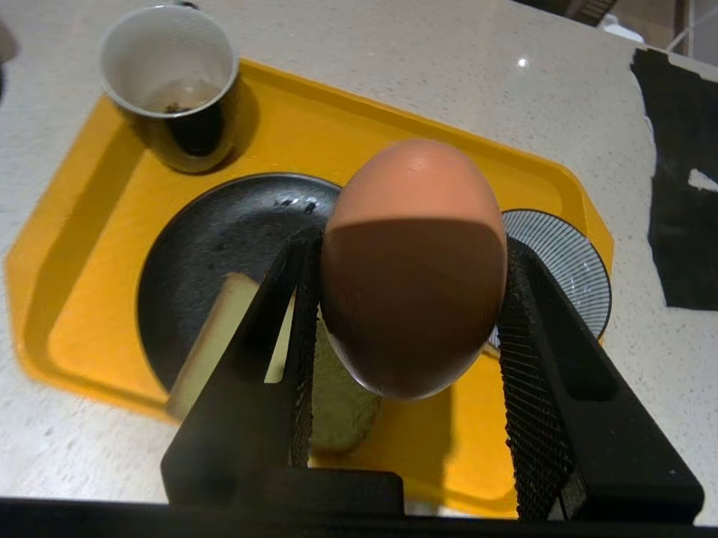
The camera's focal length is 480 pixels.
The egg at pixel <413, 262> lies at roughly 4.0in from the camera.
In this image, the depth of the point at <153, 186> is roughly 14.9in.
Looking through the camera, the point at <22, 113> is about 15.1in away.
